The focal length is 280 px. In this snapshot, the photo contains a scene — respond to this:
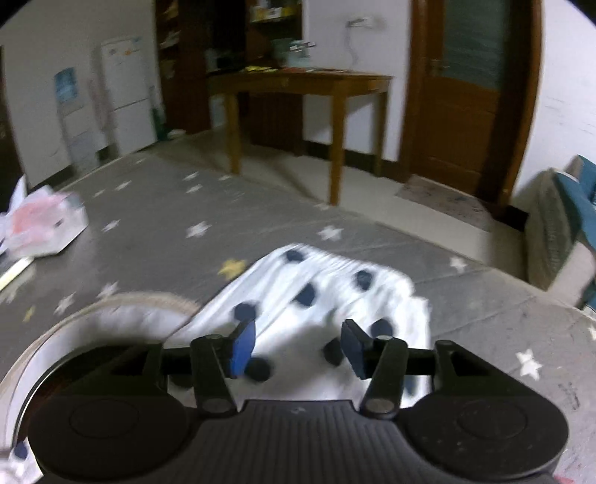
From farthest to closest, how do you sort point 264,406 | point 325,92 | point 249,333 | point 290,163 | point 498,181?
point 290,163, point 498,181, point 325,92, point 249,333, point 264,406

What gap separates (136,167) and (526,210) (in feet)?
6.57

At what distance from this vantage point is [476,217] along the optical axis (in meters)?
1.48

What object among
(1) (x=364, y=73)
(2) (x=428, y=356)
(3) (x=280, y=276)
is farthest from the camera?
(1) (x=364, y=73)

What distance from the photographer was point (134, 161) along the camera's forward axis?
0.48 metres

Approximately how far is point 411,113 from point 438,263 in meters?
1.70

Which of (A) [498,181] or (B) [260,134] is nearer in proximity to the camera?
(A) [498,181]

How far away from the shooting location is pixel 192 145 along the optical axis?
8.466 ft

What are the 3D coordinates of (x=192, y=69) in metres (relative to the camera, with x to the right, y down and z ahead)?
(-1.206, -2.179, 2.494)

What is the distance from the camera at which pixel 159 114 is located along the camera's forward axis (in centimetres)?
279.7

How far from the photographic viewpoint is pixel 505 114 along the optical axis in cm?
122.6

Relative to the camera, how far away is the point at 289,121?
6.790 feet

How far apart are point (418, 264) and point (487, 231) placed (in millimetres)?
1558

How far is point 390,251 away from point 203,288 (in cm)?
17.2

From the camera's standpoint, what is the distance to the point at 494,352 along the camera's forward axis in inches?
6.41

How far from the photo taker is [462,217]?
4.868 feet

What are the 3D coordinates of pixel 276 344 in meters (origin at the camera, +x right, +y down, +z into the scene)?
(-0.013, 0.055, 0.168)

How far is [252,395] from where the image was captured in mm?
147

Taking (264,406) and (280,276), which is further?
(280,276)

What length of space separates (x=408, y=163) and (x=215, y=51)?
276.3 centimetres

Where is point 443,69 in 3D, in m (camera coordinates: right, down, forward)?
(0.983, -1.265, 1.341)

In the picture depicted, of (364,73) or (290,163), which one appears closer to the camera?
(364,73)

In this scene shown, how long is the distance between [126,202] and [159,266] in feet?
0.60
